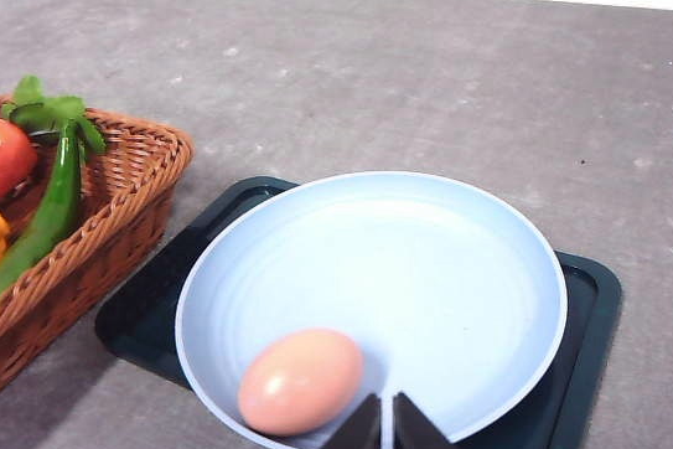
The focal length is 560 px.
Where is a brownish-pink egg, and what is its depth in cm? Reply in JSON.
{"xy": [301, 382], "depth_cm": 24.0}
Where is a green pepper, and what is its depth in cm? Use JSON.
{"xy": [45, 215], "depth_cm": 34.3}
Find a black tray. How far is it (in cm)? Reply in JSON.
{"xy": [574, 387], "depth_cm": 26.9}
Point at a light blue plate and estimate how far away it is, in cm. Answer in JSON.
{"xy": [423, 277], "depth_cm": 32.3}
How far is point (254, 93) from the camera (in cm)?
50.7
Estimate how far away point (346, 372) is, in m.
0.252
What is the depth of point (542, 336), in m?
0.268
